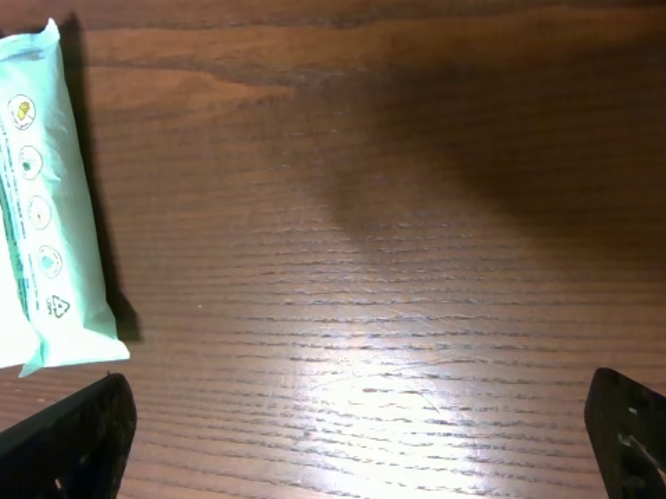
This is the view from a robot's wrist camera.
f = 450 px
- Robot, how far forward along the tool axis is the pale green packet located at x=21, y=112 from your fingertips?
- 9.9 centimeters
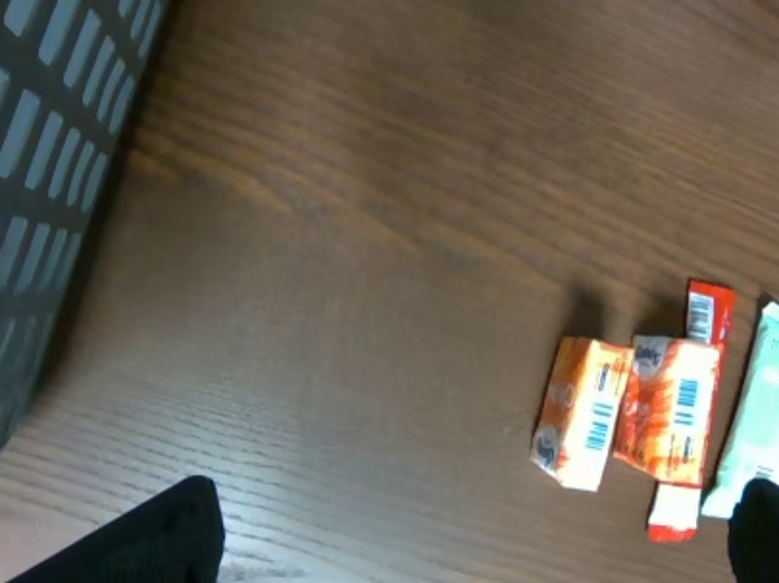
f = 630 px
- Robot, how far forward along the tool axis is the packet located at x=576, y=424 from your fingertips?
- 18.0 centimeters
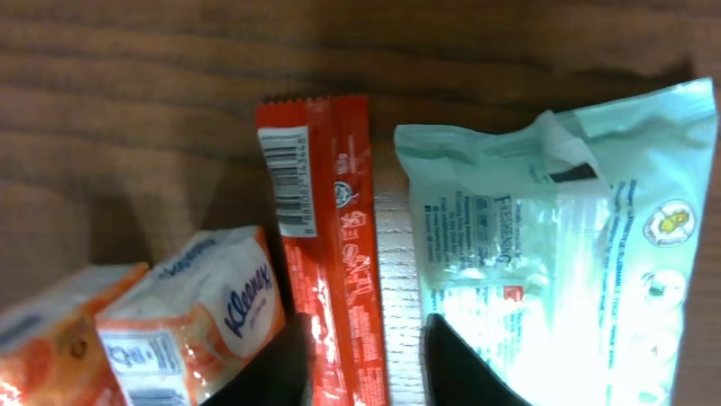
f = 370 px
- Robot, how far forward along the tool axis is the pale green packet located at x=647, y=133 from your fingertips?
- 2.2 centimeters
